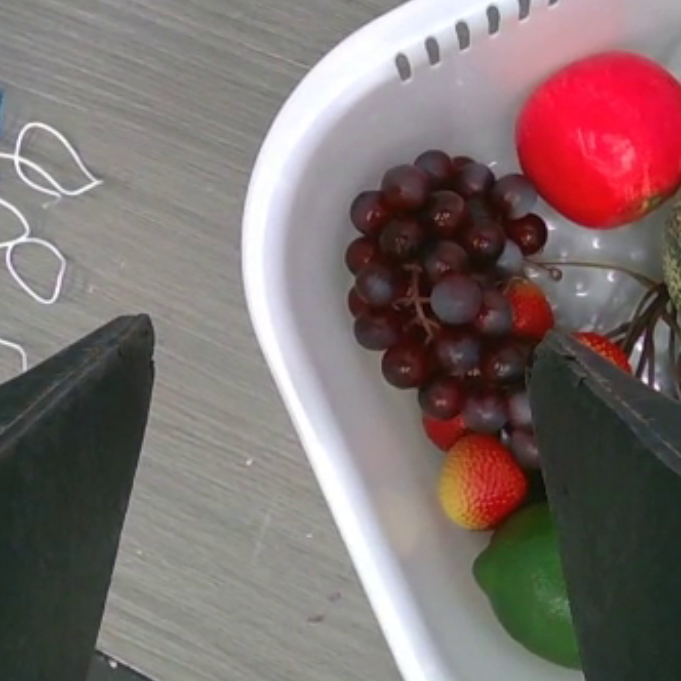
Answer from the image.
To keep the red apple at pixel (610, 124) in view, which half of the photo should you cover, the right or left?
left
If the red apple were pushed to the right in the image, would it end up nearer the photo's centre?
no
